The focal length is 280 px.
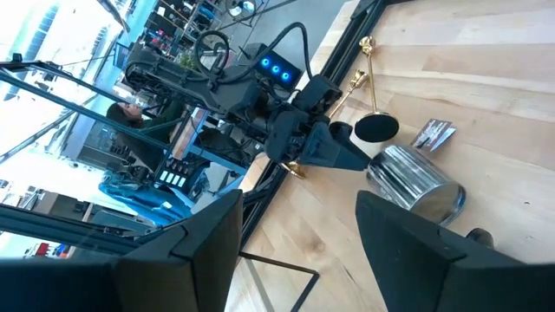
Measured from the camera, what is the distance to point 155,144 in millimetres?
1911

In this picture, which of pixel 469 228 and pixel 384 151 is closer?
pixel 469 228

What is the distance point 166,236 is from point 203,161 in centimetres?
207.4

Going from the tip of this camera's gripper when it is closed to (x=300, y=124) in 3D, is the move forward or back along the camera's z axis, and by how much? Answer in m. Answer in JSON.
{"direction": "forward", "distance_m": 0.241}

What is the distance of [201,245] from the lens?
63mm

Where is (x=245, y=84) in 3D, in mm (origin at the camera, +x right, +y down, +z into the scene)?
(-39, -89, 356)

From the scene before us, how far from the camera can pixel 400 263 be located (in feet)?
0.251

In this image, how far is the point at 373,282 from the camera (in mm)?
381

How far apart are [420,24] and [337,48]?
0.197m

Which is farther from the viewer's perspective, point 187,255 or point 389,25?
point 389,25

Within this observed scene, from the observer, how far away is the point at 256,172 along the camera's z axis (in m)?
0.785

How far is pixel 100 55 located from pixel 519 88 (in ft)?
16.035

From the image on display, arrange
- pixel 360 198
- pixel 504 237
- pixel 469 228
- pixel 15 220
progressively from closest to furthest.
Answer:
pixel 360 198 → pixel 504 237 → pixel 469 228 → pixel 15 220

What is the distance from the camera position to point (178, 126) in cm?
193.5

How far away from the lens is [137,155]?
1.883 meters

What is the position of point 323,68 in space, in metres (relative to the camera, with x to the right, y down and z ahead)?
(0.114, -0.211, 0.691)

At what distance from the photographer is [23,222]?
1.631ft

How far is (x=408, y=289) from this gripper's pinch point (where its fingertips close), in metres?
0.046

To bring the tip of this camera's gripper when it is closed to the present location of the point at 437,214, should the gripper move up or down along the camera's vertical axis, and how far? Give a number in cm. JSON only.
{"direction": "down", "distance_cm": 5.1}

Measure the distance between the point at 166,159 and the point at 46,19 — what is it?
3407 millimetres

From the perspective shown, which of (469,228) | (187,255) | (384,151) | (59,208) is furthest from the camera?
(59,208)

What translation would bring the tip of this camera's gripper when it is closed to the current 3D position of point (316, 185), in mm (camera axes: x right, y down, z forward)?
(68, 44, 450)

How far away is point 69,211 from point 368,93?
16.706 feet

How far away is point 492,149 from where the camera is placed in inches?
12.96

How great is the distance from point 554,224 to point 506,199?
0.043 meters

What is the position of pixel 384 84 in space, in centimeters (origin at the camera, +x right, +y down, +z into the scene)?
(20.0, -13.0, 51.9)

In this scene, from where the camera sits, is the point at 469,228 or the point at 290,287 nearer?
the point at 469,228
